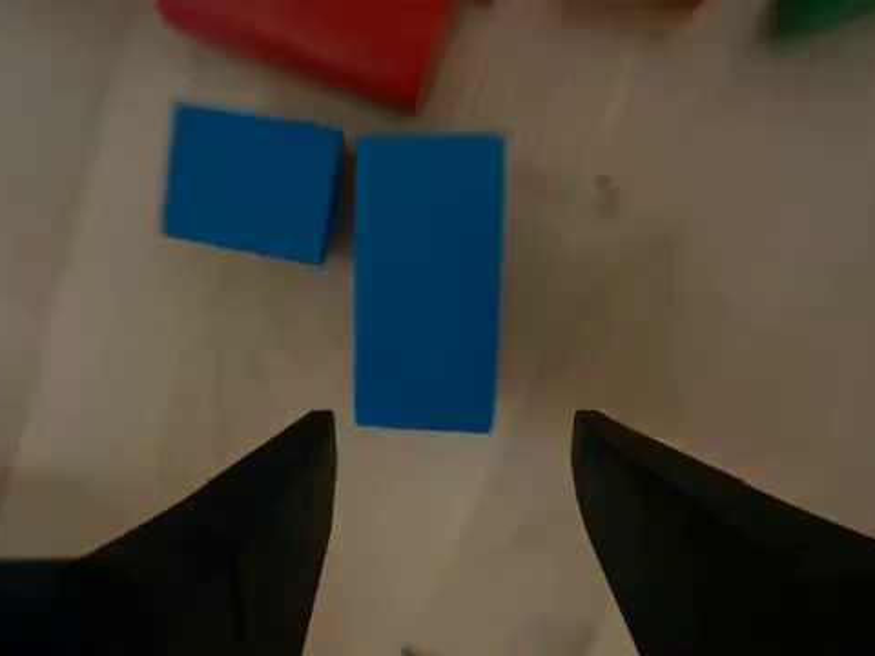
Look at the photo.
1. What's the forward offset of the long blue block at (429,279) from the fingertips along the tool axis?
0.015 m
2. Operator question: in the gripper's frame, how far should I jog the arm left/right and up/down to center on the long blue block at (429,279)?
0.006 m to the left and 0.026 m up
